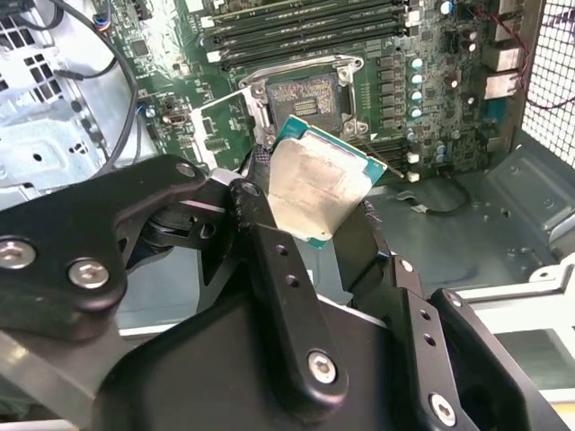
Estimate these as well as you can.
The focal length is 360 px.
Operator: the depth at the surface at (459, 75)?
[A] 53 centimeters
[B] 29 centimeters
Robot: [B] 29 centimeters
Operator: Can you tell if the surface at (388, 301) is more than 4 centimeters away from the camera?
[A] No
[B] Yes
Robot: [B] Yes
Operator: Find the distance between the surface at (172, 313) and the camera.
[A] 26 centimeters
[B] 18 centimeters
Robot: [A] 26 centimeters
Operator: Let me know the depth of the surface at (372, 107).
[A] 20 centimeters
[B] 30 centimeters
Robot: [B] 30 centimeters
